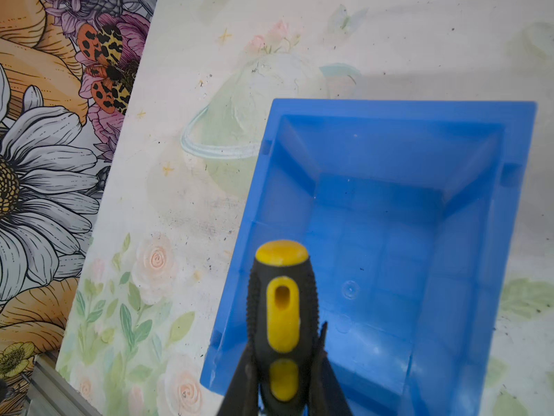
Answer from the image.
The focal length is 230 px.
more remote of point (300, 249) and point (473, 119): point (473, 119)
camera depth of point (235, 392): 0.06 m
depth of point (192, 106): 0.39 m
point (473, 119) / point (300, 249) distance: 0.12 m
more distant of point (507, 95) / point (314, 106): point (507, 95)
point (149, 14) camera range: 0.54 m
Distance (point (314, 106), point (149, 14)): 0.58 m
